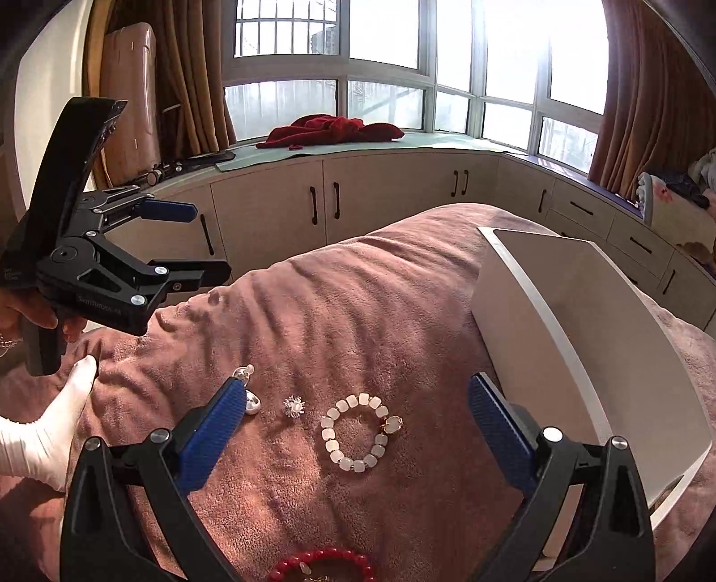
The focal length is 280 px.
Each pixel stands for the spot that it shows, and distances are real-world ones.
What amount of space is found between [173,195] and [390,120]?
1428 mm

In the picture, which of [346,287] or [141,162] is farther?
[141,162]

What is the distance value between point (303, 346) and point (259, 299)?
0.318ft

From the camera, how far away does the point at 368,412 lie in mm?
219

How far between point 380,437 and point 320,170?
79.4cm

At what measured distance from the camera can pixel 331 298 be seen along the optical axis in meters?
0.323

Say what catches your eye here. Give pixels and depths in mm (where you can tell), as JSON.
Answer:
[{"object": "small silver stud", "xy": [294, 408], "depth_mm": 219}, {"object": "white bead bracelet", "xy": [329, 433]}, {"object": "white box", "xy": [581, 336], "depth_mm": 257}, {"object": "red bead bracelet", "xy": [322, 562]}, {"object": "pink blanket", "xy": [358, 305], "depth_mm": 313}]

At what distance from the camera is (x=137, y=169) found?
23.50 inches

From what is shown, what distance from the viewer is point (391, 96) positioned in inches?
54.48

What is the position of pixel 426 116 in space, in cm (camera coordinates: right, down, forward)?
(47.0, -125.2, 155.9)

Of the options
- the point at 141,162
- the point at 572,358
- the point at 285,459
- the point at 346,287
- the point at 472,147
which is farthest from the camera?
the point at 472,147

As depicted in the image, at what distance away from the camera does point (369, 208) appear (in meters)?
0.977

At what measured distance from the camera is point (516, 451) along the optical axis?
66 mm

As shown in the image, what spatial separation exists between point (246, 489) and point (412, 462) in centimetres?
13.1

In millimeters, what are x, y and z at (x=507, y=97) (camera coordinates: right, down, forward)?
(1140, -1528, 1446)

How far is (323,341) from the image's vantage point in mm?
276

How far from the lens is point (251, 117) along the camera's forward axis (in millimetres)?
1088

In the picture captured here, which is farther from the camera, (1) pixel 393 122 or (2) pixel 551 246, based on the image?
(1) pixel 393 122
